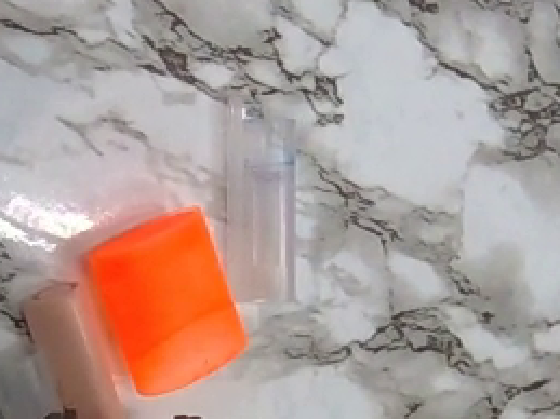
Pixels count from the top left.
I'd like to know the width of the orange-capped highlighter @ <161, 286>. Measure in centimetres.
I'd say 2.6 centimetres.

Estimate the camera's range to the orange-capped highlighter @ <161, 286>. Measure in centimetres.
The orange-capped highlighter @ <161, 286> sits about 16.6 centimetres away.

